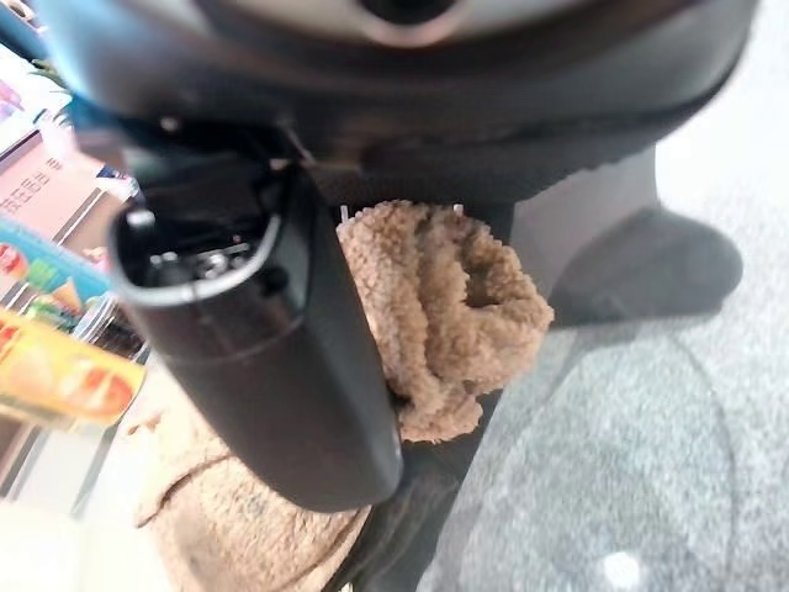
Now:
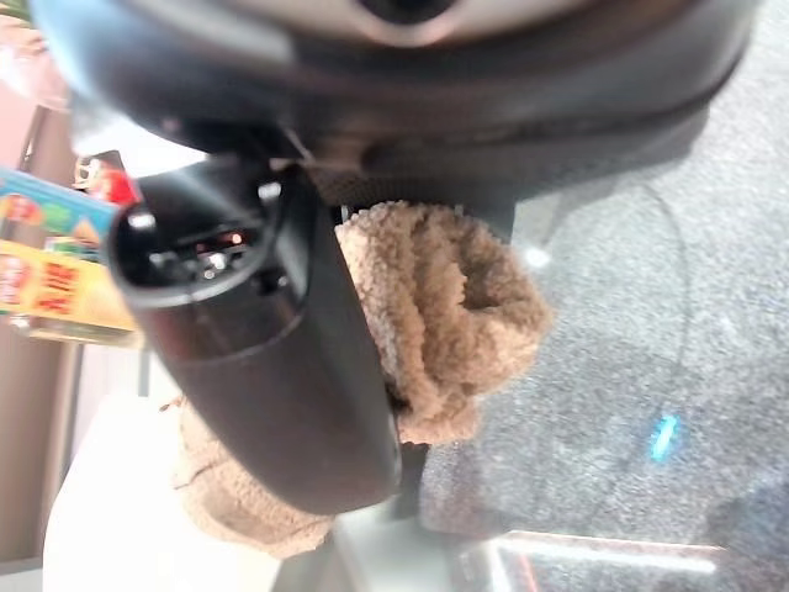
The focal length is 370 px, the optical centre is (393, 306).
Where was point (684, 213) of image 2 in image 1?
[721, 373]
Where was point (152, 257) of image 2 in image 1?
on the gripper
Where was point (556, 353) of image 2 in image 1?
[569, 524]
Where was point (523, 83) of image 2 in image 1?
on the gripper
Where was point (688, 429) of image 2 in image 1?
out of view
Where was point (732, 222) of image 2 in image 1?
[780, 391]
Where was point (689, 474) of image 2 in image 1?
out of view
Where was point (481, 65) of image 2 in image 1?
on the gripper
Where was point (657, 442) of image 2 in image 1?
out of view
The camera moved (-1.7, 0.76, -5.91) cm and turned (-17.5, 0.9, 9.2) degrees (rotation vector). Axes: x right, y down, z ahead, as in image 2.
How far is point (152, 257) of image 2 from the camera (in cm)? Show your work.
Same point in image 1: it moves with the camera, so can't triangulate
Depth by eye ≈ 6.1 cm
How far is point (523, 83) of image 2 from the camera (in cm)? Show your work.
Same point in image 1: it moves with the camera, so can't triangulate
Depth by eye ≈ 5.2 cm
